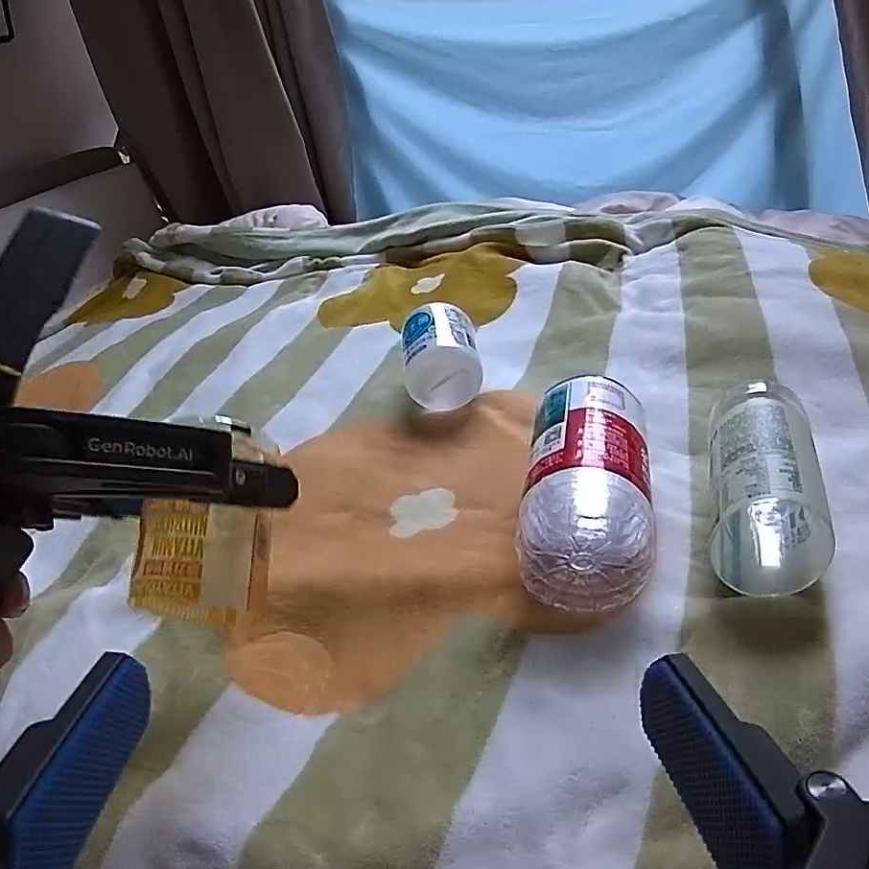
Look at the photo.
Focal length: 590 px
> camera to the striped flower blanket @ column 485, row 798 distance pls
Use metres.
0.194 metres.
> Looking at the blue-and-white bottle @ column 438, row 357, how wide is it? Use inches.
2.3 inches.
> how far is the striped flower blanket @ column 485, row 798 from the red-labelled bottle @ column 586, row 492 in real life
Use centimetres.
13.3 centimetres.
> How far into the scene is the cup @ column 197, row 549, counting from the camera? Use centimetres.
21.6 centimetres.
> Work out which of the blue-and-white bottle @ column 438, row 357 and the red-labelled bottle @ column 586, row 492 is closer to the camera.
The red-labelled bottle.
